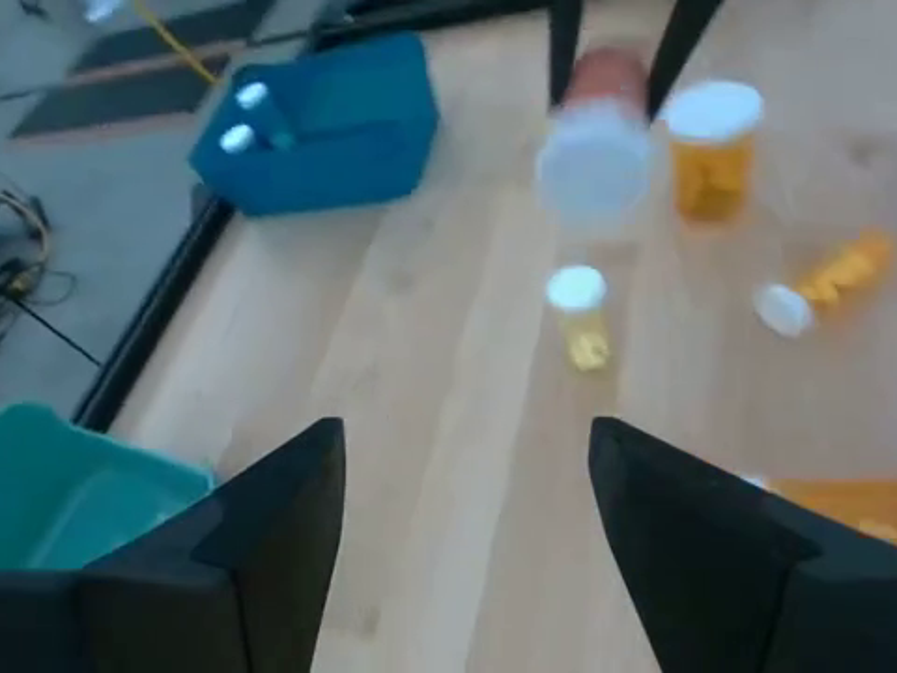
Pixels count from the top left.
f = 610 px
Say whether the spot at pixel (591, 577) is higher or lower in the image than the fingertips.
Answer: Lower.
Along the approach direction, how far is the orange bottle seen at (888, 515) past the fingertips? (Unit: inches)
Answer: 4.1 in.
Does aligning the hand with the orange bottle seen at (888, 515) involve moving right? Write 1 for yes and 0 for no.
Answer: 1
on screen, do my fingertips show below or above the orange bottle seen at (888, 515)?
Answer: Above.
